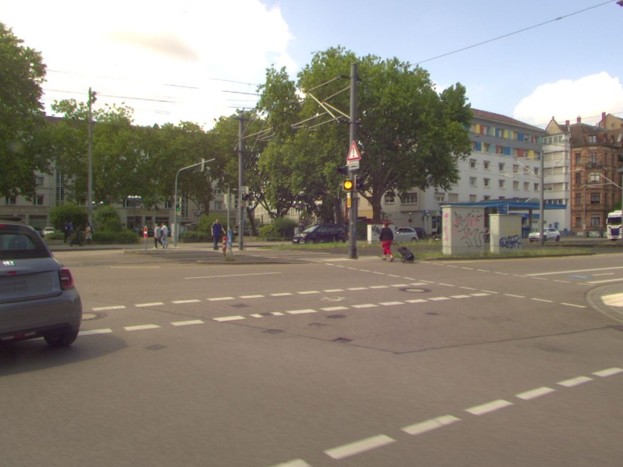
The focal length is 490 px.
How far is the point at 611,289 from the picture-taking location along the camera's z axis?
12.5 m

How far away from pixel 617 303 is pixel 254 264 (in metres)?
10.7

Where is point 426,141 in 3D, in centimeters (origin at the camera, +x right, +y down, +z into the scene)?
(1138, -875, 4795)

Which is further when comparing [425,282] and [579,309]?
[425,282]

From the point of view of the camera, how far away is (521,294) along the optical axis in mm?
11341

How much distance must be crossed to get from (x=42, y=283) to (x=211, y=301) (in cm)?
442

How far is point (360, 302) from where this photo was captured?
9.65 meters

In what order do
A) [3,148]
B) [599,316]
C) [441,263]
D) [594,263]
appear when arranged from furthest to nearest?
[3,148], [594,263], [441,263], [599,316]

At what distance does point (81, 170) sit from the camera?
63202mm

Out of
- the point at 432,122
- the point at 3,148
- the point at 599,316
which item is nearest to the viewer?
the point at 599,316

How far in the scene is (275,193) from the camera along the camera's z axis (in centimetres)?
6428

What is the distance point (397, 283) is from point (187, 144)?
63047 mm

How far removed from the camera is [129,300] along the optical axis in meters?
9.53

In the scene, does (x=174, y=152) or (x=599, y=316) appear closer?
(x=599, y=316)

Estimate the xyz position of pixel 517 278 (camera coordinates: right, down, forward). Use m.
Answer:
(6.23, 1.30, 14.75)

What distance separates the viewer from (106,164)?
202 feet

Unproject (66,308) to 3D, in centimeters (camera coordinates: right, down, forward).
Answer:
(-269, 79, 548)

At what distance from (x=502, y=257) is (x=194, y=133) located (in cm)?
5794

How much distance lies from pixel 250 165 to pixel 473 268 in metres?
57.9

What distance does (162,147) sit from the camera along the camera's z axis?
75728mm

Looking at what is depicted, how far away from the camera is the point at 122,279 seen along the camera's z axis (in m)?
12.8

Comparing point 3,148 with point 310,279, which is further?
point 3,148

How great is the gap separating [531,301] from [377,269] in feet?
20.8
